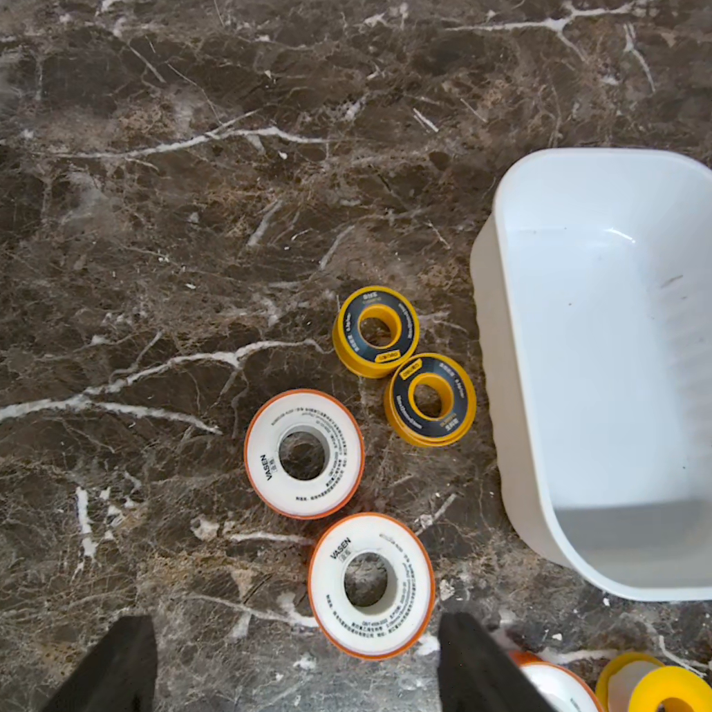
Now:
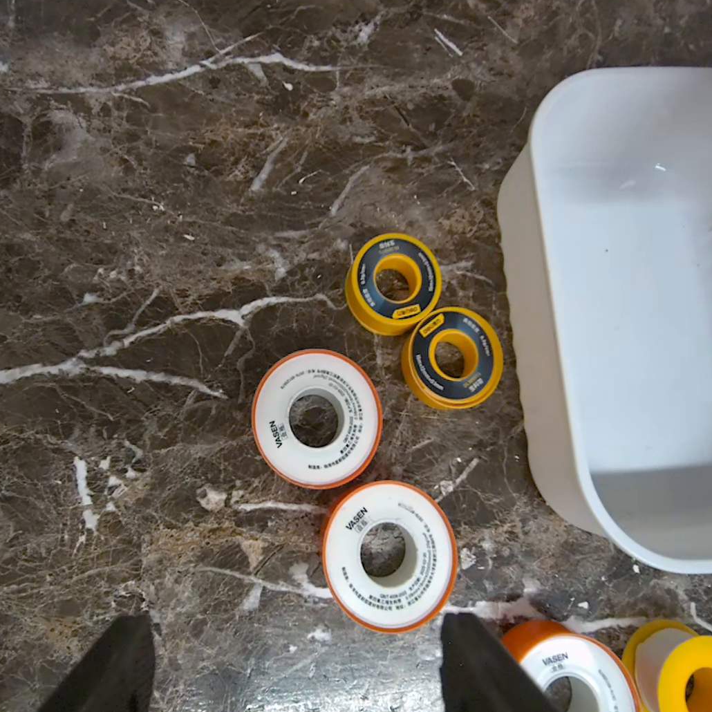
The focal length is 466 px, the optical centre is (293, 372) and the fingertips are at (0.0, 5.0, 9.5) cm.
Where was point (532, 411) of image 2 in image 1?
[504, 450]
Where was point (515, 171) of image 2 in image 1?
[484, 232]
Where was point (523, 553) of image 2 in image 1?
[499, 585]
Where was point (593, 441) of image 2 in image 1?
[559, 478]
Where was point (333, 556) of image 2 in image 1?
[318, 584]
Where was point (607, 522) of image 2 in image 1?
[570, 552]
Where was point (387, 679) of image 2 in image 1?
[369, 708]
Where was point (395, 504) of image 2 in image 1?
[376, 535]
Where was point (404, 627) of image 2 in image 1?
[385, 654]
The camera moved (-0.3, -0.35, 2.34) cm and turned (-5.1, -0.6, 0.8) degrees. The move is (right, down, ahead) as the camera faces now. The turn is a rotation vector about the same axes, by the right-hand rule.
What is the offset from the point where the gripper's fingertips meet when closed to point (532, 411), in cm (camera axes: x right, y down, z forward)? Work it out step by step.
Same point in image 1: (504, 450)
Lens distortion: small
Without the rotation = (504, 450) rotated by (5.1, 0.6, -0.8) degrees = (508, 405)
Parallax in x = 508 − 532 = -24 px
Pixels from centre = 508 − 293 = 215 px
Depth = (focal length × move right − pixels from centre × move ahead) / parallax = (466 × (-0.3) − 215 × 2.34) / (-24) = (-139.8 − 503.1) / (-24) = -642.9 / (-24) = 26.8 cm
Right of the camera ≈ 13.8 cm
Down from the camera ≈ 2.1 cm
Offset = (right, down, depth) − fingertips = (13.8, 2.1, 26.8) − (0.0, 5.0, 9.5) = (13.8, -2.9, 17.3) cm
Would the fingertips close on that exact spot? no
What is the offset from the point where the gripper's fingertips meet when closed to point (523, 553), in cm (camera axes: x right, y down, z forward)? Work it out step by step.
Same point in image 1: (499, 585)
Lens distortion: small
Without the rotation = (499, 585) rotated by (5.1, 0.6, -0.8) degrees = (500, 535)
Parallax in x = 500 − 523 = -23 px
Pixels from centre = 500 − 293 = 207 px
Depth = (focal length × move right − pixels from centre × move ahead) / parallax = (466 × (-0.3) − 207 × 2.34) / (-23) = (-139.8 − 484.38) / (-23) = -624.18 / (-23) = 27.1 cm
Right of the camera ≈ 13.4 cm
Down from the camera ≈ 9.9 cm
Offset = (right, down, depth) − fingertips = (13.4, 9.9, 27.1) − (0.0, 5.0, 9.5) = (13.4, 4.9, 17.6) cm
Would the fingertips close on that exact spot? no
